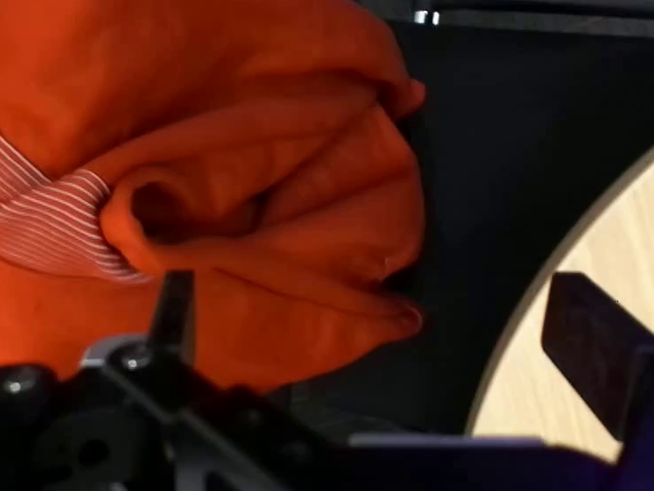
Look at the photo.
Any jacket in view? Answer yes or no. Answer: Yes.
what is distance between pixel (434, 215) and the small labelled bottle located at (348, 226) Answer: Not in the image.
